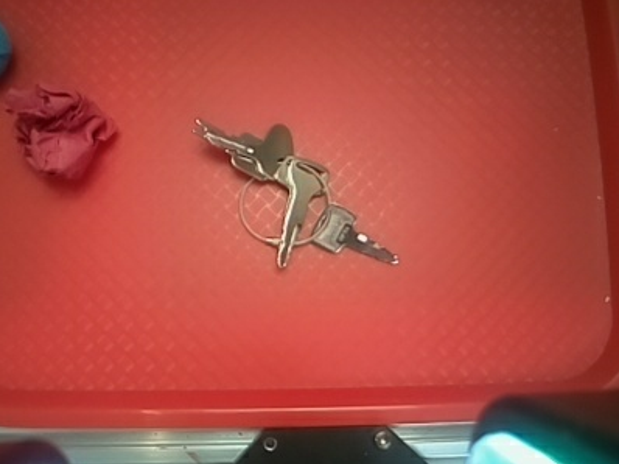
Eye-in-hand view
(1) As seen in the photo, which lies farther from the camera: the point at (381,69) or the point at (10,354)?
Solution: point at (381,69)
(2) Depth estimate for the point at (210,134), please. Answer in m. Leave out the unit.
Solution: 0.304
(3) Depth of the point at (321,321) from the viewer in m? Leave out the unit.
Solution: 0.296
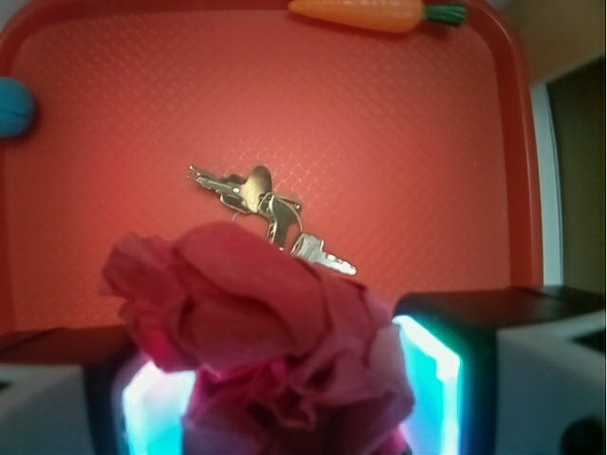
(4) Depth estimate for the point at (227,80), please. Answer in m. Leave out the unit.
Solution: 0.227
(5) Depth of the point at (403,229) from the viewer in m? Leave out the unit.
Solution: 0.240
